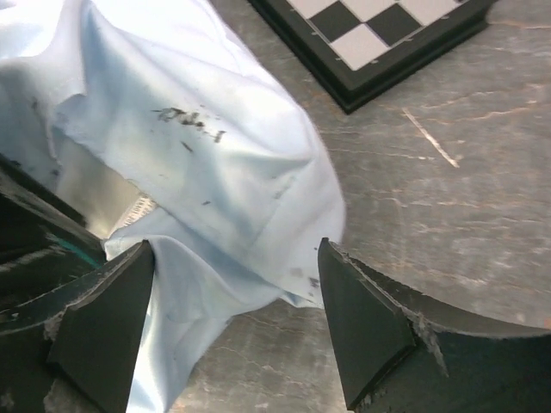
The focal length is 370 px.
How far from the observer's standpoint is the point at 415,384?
0.072 metres

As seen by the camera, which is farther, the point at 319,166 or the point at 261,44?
the point at 261,44

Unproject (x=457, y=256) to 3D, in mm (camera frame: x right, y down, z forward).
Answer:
(140, 39, 302)

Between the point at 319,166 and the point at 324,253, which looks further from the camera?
the point at 319,166

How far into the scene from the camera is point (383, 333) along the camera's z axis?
86mm

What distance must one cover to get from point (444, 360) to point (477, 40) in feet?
1.247

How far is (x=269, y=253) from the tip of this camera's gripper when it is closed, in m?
0.030

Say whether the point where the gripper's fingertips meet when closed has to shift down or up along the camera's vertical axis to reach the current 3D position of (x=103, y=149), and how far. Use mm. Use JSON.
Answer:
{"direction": "up", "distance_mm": 44}

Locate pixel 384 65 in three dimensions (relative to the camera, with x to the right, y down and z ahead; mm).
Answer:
(90, -117, 319)

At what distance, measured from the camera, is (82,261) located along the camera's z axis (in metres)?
0.155

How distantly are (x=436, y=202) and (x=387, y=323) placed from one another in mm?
258

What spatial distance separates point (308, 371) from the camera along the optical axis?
286 mm

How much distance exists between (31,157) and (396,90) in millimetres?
304

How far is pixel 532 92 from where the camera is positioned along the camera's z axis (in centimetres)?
33.8

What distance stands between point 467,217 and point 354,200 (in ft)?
0.287

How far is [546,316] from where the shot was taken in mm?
284

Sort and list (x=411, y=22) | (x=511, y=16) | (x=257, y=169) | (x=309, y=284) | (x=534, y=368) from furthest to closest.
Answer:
(x=511, y=16) > (x=411, y=22) > (x=309, y=284) > (x=257, y=169) > (x=534, y=368)

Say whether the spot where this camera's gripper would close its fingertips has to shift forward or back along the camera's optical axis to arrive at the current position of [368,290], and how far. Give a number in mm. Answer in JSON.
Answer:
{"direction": "back", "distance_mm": 52}

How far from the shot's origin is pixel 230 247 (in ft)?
0.567

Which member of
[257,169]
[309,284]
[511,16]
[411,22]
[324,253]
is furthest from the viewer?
[511,16]

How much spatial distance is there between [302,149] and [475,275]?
203 mm

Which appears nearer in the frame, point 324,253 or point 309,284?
point 324,253

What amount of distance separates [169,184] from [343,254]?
3.45 inches

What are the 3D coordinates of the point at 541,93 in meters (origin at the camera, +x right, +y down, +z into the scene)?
(0.224, -0.096, 0.337)

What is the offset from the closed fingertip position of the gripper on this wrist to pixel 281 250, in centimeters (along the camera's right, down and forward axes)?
(1.9, 0.4, 2.8)

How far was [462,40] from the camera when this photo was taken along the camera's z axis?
356 mm

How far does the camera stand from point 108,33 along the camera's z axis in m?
0.160
